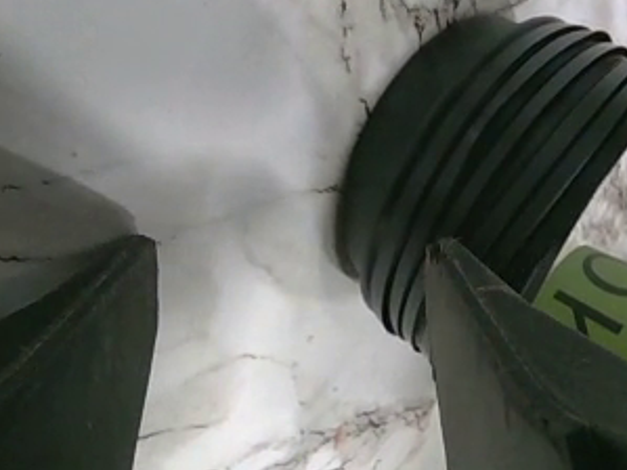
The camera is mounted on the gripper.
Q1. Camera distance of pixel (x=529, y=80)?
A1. Somewhere near 6.7 in.

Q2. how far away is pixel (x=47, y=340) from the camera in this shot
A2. Somewhere near 3.8 in.

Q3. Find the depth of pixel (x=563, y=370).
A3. Its depth is about 3.4 in.

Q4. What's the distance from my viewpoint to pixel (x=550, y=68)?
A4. Somewhere near 6.9 in.

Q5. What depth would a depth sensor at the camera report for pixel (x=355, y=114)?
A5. Pixel (x=355, y=114) sits about 7.2 in away.

